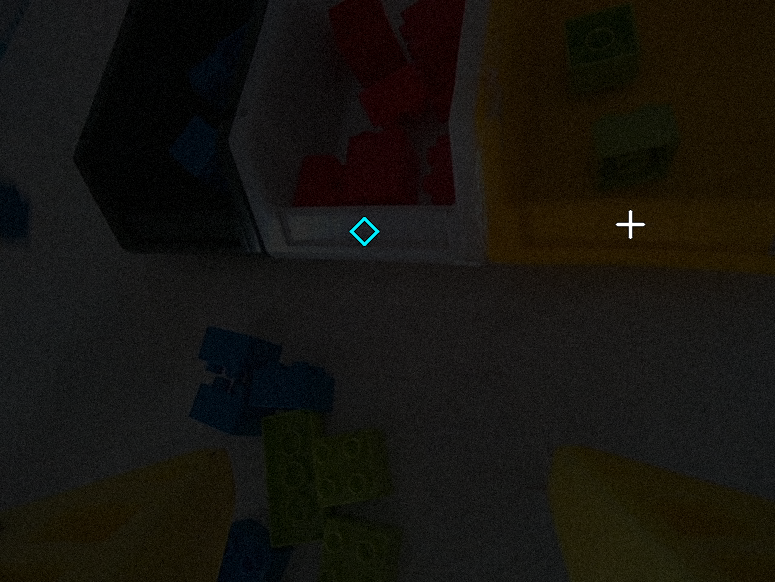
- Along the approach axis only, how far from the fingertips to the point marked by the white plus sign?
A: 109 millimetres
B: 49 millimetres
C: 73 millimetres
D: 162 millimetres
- A
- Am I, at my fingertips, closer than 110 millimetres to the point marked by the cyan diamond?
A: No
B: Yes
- A
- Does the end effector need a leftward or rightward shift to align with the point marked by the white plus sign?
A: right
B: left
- A
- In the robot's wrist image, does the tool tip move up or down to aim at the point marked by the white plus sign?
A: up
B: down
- A
